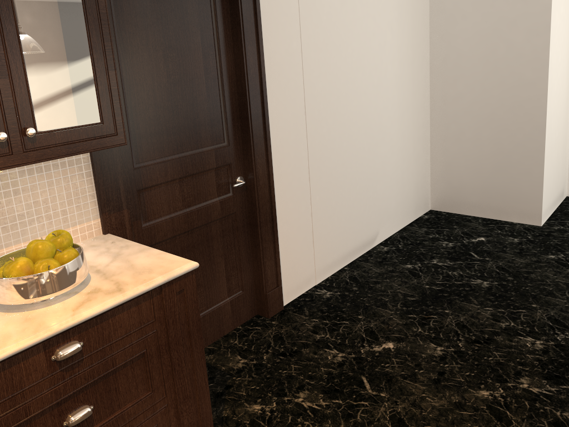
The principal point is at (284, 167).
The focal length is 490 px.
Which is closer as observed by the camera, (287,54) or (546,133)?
(287,54)

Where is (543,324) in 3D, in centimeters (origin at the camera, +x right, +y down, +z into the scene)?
(151, 92, 287)

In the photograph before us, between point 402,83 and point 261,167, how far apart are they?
6.26 ft

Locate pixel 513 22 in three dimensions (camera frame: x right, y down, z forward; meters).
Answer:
(1.94, -1.22, 4.16)

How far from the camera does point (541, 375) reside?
8.02 ft

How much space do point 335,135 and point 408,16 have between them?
1473mm

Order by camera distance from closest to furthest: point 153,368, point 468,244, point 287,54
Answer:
point 153,368 → point 287,54 → point 468,244

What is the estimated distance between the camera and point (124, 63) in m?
2.34

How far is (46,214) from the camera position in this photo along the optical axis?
202 cm

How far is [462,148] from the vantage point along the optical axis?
4677mm

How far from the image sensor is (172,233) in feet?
8.62

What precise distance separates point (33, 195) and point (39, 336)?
2.42 ft

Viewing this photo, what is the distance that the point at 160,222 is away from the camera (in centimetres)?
256

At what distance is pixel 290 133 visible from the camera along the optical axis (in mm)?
3197

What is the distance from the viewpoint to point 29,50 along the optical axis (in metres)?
1.63

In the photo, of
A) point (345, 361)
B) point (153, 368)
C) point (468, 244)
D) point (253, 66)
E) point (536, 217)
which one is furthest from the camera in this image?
point (536, 217)

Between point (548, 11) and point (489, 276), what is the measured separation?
220 cm

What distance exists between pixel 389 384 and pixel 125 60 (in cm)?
205

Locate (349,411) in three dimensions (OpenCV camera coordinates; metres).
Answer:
(0.30, 1.14, 2.29)

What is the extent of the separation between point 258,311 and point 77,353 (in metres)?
1.78

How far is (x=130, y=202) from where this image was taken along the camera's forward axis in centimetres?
241

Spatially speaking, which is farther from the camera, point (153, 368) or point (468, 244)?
point (468, 244)
